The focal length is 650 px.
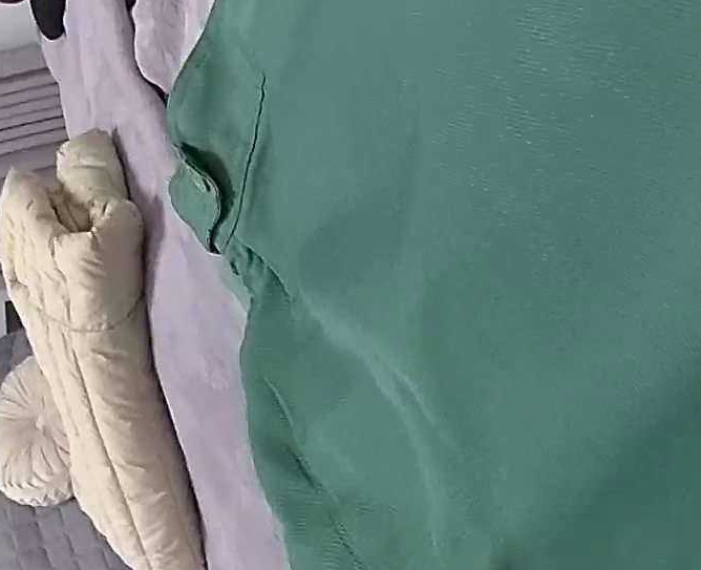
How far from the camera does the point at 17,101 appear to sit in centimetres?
165.1

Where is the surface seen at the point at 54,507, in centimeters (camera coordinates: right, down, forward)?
(-70.1, 46.2, 131.5)

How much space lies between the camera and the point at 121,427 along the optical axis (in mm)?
435

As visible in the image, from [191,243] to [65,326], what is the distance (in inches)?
5.23

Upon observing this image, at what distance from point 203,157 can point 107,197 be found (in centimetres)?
22.6

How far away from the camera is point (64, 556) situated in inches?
48.82

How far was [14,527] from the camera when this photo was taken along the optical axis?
50.47 inches

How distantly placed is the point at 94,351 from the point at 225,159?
0.730 feet

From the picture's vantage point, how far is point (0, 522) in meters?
1.291

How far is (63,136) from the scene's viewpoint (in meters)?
1.807

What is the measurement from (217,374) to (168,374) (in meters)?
0.078

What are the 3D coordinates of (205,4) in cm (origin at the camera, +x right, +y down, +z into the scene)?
(-7.5, -14.2, 29.6)

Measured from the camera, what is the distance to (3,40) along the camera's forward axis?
1.602 meters

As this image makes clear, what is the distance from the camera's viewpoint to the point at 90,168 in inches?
18.39

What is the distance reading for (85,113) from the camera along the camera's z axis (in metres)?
0.693

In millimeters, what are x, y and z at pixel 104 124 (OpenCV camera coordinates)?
(-233, -161, 570)

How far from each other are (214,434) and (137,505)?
18.6 centimetres
